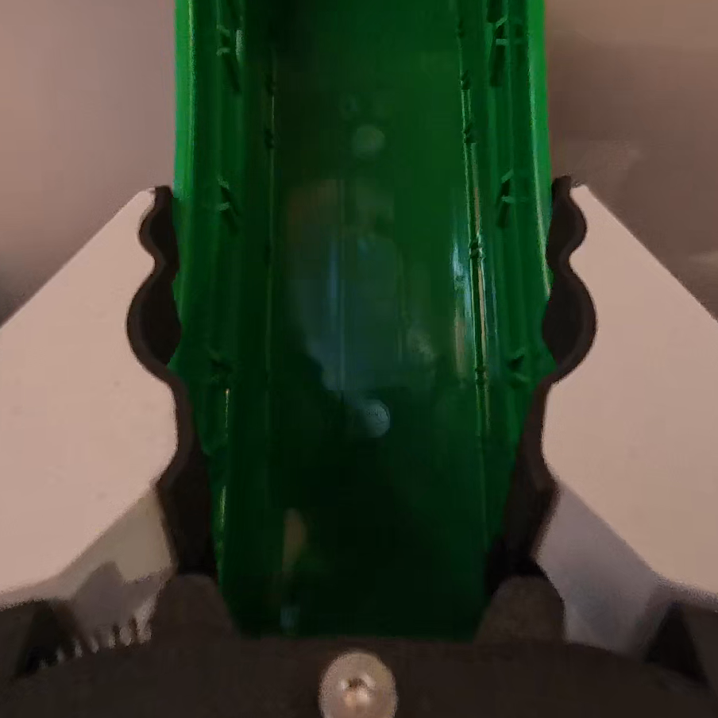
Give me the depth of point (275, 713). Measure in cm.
5

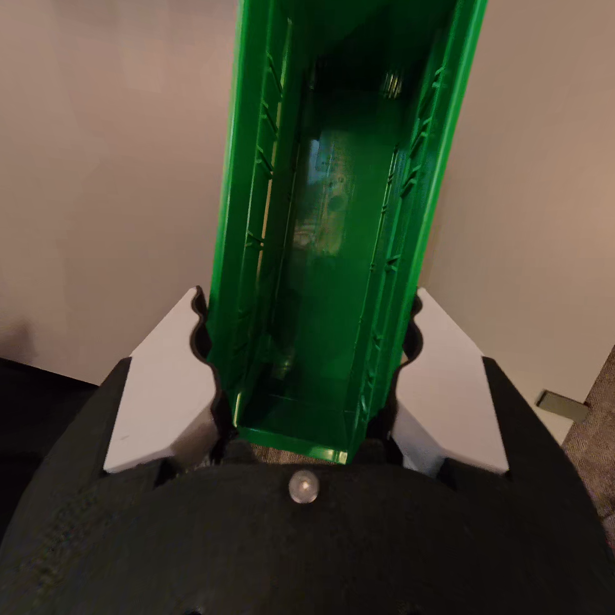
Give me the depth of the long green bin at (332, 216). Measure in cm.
20

